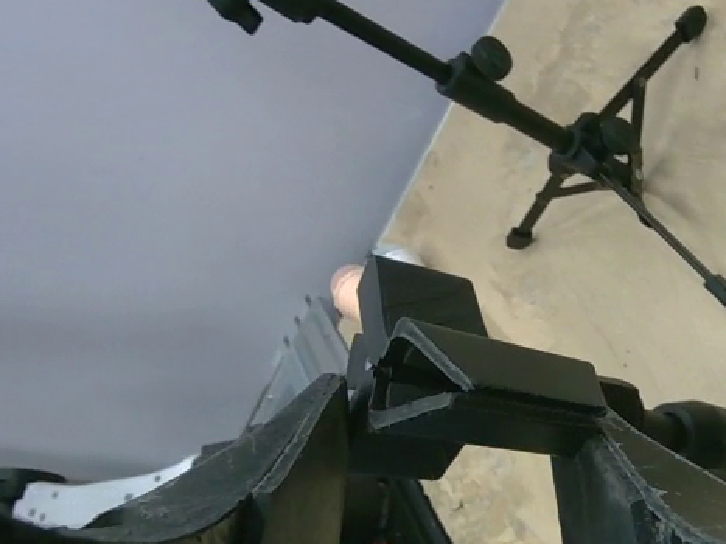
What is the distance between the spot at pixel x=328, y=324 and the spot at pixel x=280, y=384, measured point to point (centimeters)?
10.6
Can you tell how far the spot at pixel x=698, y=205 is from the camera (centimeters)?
36.9
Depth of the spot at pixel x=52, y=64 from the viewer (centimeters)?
61.0
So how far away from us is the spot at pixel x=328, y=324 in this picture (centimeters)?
73.9
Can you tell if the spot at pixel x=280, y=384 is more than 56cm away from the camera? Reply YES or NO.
YES
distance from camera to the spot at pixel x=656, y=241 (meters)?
0.388
